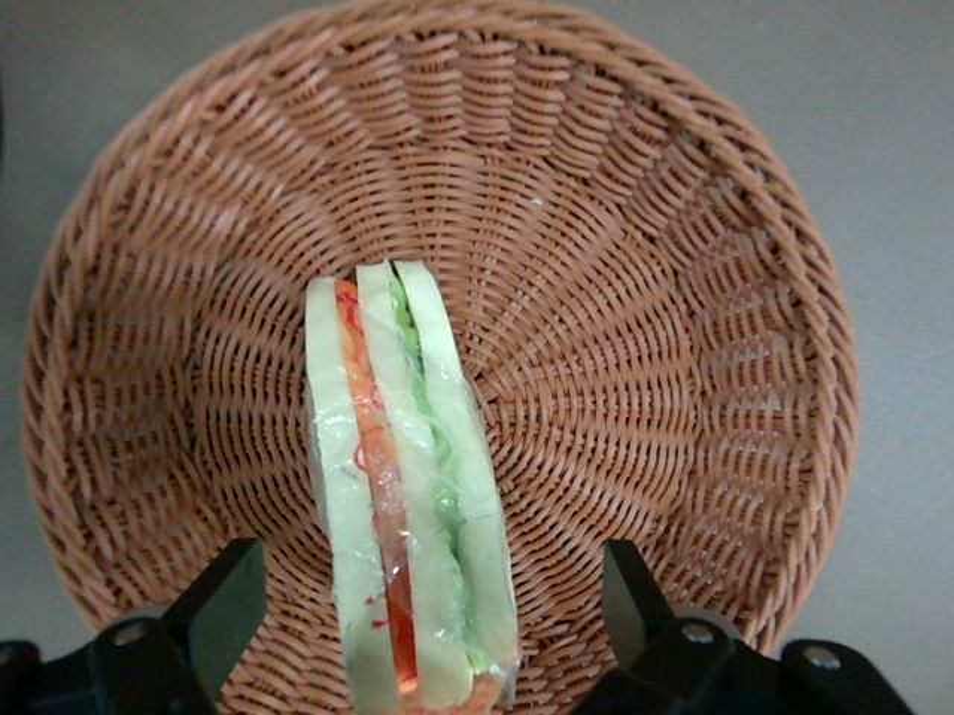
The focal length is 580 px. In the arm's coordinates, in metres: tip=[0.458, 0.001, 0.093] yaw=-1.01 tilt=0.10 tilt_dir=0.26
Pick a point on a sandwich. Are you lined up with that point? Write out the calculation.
Sandwich: at (407, 493)
Going straight down, the gripper lands at: (438, 550)
Error right in the image ~ -0.009 m
Error up in the image ~ 0.016 m
Image right, in the arm's axes = (cos(yaw), sin(yaw)) = (cos(-1.01), sin(-1.01)) = (0.532, -0.847)
Image up, in the arm's axes = (-sin(yaw), cos(yaw)) = (0.847, 0.532)
Move = error right * image right + error up * image up = -0.009 * (0.532, -0.847) + 0.016 * (0.847, 0.532) = (0.009, 0.016) m
New position = tip + move = (0.458, 0.001) + (0.009, 0.016) = (0.467, 0.017) m
Length of the move = sqrt(0.009**2 + 0.016**2) = 0.018 m
Lined up (within 0.02 m)? 0.018 < 0.02, so yes
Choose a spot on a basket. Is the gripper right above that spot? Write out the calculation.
Basket: at (717, 298)
Going straight down, the gripper lands at: (438, 550)
Error right in the image ~ 0.109 m
Error up in the image ~ 0.073 m
Image right, in the arm's axes = (cos(yaw), sin(yaw)) = (cos(-1.01), sin(-1.01)) = (0.532, -0.847)
Image up, in the arm's axes = (-sin(yaw), cos(yaw)) = (0.847, 0.532)
Move = error right * image right + error up * image up = 0.109 * (0.532, -0.847) + 0.073 * (0.847, 0.532) = (0.120, -0.053) m
New position = tip + move = (0.458, 0.001) + (0.120, -0.053) = (0.578, -0.052) m
Length of the move = sqrt(0.120**2 + (-0.053)**2) = 0.131 m
Lined up (within 0.02 m)? 0.131 >= 0.02, so no
